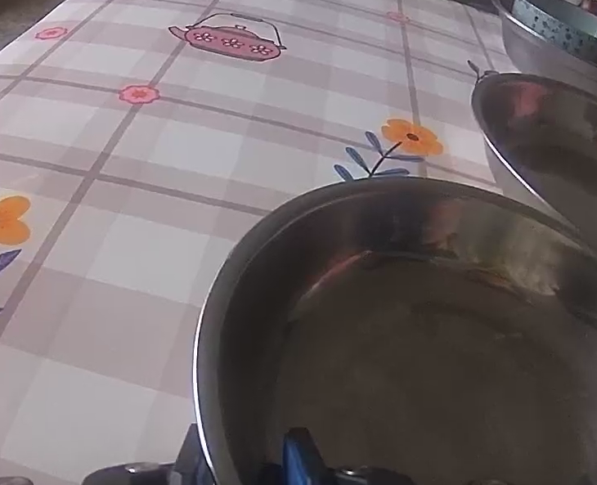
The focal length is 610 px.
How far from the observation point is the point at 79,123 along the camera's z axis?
277 millimetres

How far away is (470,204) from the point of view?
213 millimetres

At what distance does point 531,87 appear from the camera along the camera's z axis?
1.144 feet

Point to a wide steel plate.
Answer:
(453, 362)

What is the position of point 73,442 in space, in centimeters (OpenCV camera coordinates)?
(-6.3, 5.6, 15.7)

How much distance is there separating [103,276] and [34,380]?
0.050 m

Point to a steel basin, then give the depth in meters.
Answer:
[559,65], 0.423 meters

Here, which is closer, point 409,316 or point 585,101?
point 409,316

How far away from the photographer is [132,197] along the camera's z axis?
0.243m

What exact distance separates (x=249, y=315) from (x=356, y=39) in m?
0.317

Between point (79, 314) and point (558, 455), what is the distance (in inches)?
6.51

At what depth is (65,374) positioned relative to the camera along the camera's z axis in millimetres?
174

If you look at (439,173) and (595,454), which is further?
(439,173)

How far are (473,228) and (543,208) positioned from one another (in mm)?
48

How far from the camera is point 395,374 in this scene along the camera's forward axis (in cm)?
18.4

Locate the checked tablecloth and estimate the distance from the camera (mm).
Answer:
[159, 150], 273 mm

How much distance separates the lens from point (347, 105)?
346 mm

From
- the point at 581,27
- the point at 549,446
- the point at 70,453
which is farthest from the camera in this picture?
the point at 581,27

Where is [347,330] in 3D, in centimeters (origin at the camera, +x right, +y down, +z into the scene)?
(1.6, 2.7, 18.9)

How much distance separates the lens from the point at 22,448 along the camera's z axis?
0.497 ft
